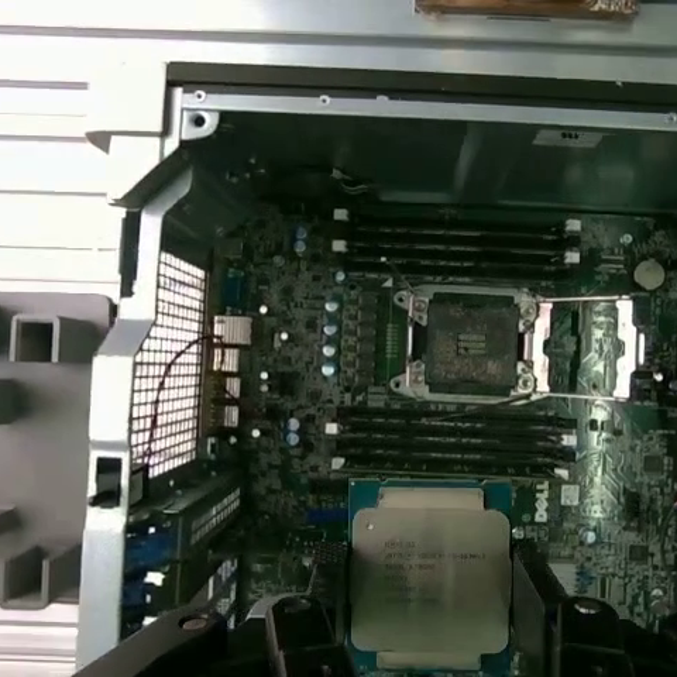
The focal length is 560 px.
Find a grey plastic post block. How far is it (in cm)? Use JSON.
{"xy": [55, 339], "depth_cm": 34.5}
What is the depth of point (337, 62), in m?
0.40
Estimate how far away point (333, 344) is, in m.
0.36
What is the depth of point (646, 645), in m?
0.11
